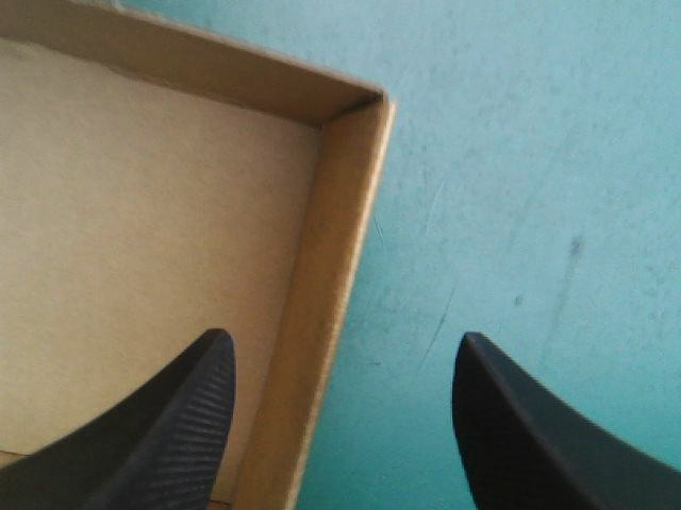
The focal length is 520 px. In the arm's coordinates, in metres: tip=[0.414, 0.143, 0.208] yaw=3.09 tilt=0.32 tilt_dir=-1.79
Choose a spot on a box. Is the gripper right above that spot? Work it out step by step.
Box: at (189, 172)
Spot straight below the gripper: (334, 323)
Error right in the picture ≈ -0.061 m
Error up in the picture ≈ 0.051 m
Picture right, in the arm's axes = (cos(yaw), sin(yaw)) = (cos(3.09), sin(3.09)) = (-0.999, 0.052)
Picture up, in the arm's axes = (-sin(yaw), cos(yaw)) = (-0.052, -0.999)
Move = error right × picture right + error up × picture up = -0.061 × (-0.999, 0.052) + 0.051 × (-0.052, -0.999) = (0.058, -0.054) m
Target = tip + move = (0.414, 0.143) + (0.058, -0.054) = (0.472, 0.089) m
Length of the move = √(0.058² + (-0.054)²) = 0.079 m
Lined up (within 0.02 m)? 0.079 ≥ 0.02, so no
